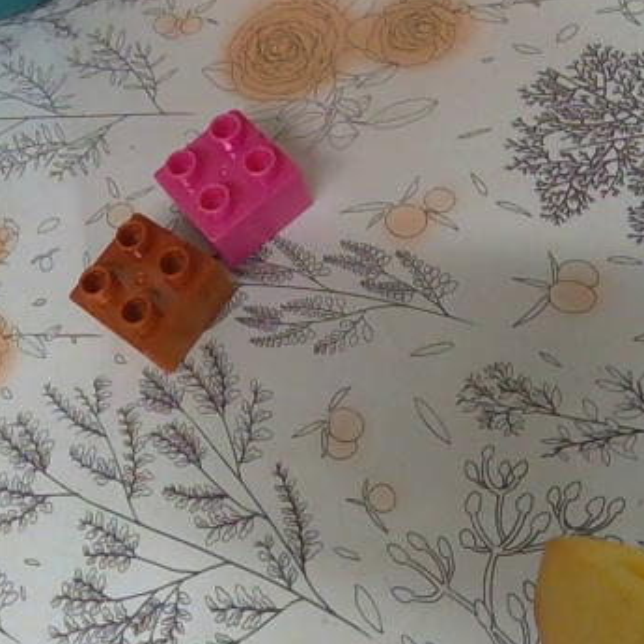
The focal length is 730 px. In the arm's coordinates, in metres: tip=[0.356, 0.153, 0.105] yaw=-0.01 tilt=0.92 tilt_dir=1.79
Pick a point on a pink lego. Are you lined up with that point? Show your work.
Pink lego: pixel (234, 182)
Where the gripper would land, going straight down: (351, 610)
Gap right in the image ≈ -0.020 m
Gap up in the image ≈ 0.109 m
Image right, in the arm's axes = (cos(yaw), sin(yaw)) = (cos(-0.01), sin(-0.01)) = (1.000, -0.010)
Image up, in the arm's axes = (-sin(yaw), cos(yaw)) = (0.010, 1.000)
Move = gap right × image right + gap up × image up = -0.020 × (1.000, -0.010) + 0.109 × (0.010, 1.000) = (-0.019, 0.109) m
Target = tip + move = (0.356, 0.153) + (-0.019, 0.109) = (0.337, 0.262) m
Distance to move = √((-0.019)² + 0.109²) = 0.111 m
Lined up (within 0.02 m)? 0.111 ≥ 0.02, so no
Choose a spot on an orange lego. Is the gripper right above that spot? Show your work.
Orange lego: pixel (154, 288)
Where the gripper would land, going straight down: (351, 610)
Gap right in the image ≈ -0.044 m
Gap up in the image ≈ 0.081 m
Image right, in the arm's axes = (cos(yaw), sin(yaw)) = (cos(-0.01), sin(-0.01)) = (1.000, -0.010)
Image up, in the arm's axes = (-sin(yaw), cos(yaw)) = (0.010, 1.000)
Move = gap right × image right + gap up × image up = -0.044 × (1.000, -0.010) + 0.081 × (0.010, 1.000) = (-0.043, 0.081) m
Target = tip + move = (0.356, 0.153) + (-0.043, 0.081) = (0.313, 0.234) m
Distance to move = √((-0.043)² + 0.081²) = 0.092 m
Lined up (within 0.02 m)? 0.092 ≥ 0.02, so no
